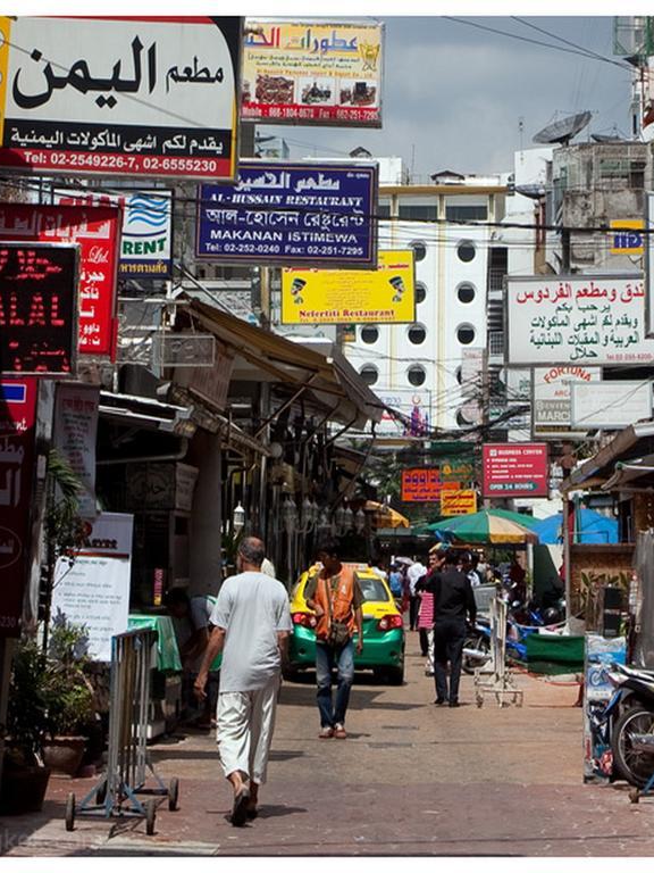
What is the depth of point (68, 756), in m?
11.422
